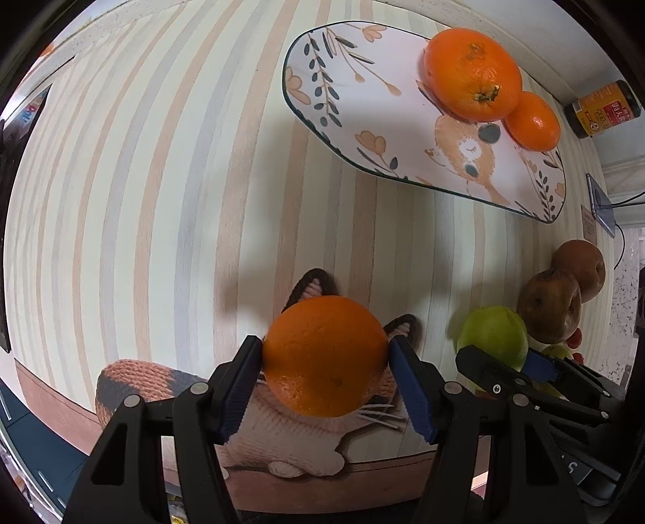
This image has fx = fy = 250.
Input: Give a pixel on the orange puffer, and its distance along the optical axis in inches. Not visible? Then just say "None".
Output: None
